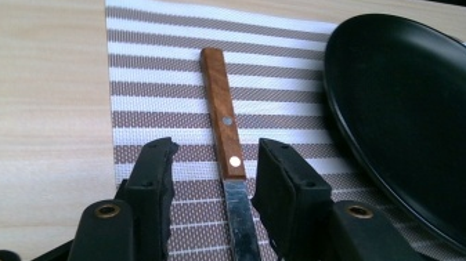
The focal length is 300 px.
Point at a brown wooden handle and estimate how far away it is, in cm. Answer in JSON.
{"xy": [230, 158], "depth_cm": 17.0}
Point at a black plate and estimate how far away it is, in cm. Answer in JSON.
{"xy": [405, 75], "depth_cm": 25.1}
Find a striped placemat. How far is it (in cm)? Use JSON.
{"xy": [159, 31], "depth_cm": 21.6}
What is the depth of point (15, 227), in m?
0.134
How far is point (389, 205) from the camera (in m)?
0.194
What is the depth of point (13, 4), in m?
0.193
